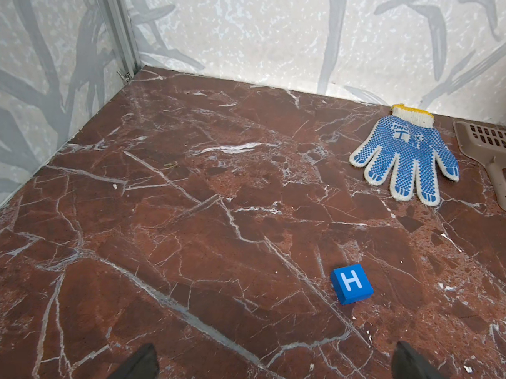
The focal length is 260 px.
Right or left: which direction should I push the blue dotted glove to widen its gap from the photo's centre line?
right

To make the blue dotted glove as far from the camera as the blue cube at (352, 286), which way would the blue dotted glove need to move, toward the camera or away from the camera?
toward the camera

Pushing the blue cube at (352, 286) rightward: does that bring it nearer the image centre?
no

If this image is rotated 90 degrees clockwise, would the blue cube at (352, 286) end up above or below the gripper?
below

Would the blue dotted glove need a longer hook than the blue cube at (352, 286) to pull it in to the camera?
yes

